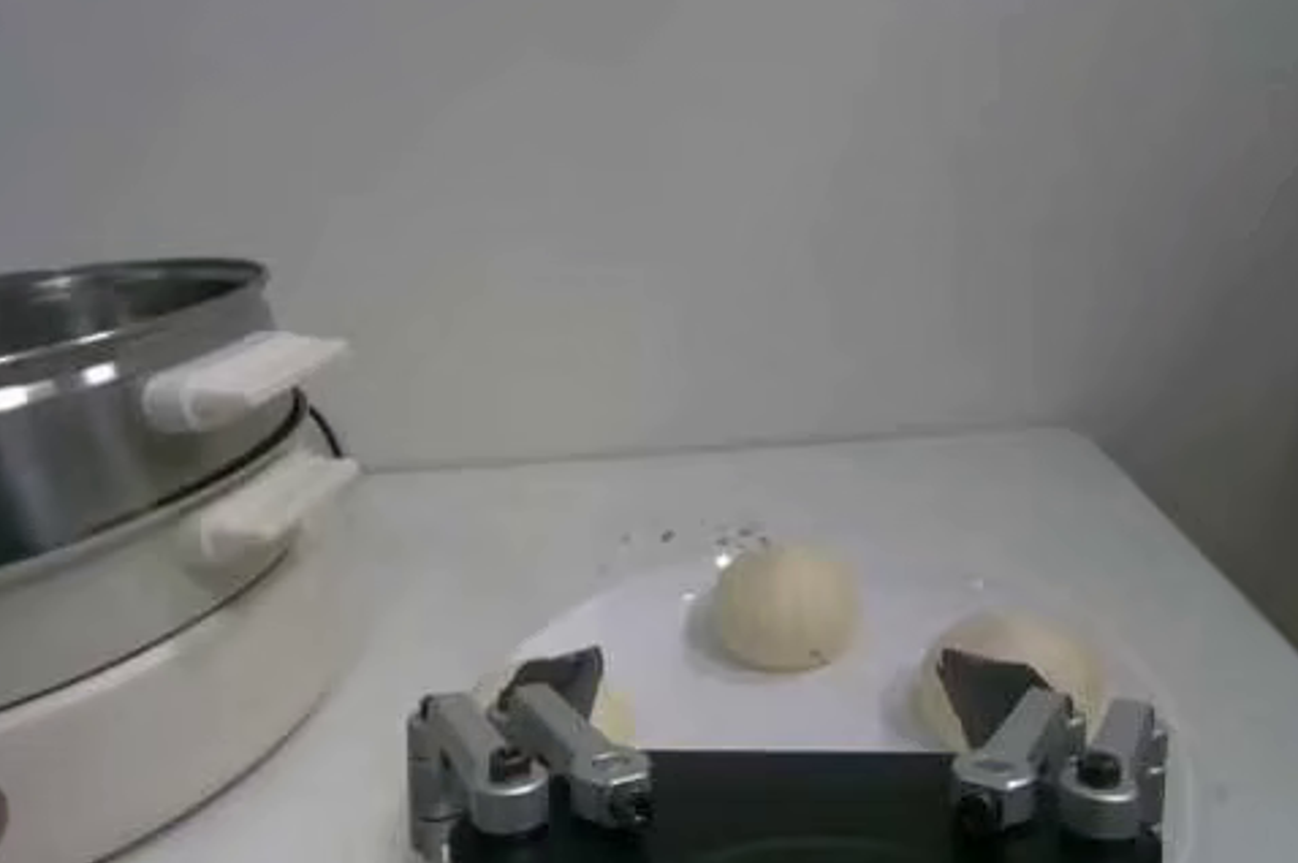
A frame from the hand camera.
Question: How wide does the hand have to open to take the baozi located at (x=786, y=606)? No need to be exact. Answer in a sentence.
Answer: To fit around the baozi located at (x=786, y=606), the fingers should spread 8 cm.

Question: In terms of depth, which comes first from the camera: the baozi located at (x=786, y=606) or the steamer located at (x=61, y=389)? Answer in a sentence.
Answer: Of the baozi located at (x=786, y=606) and the steamer located at (x=61, y=389), nearest the camera position is the steamer.

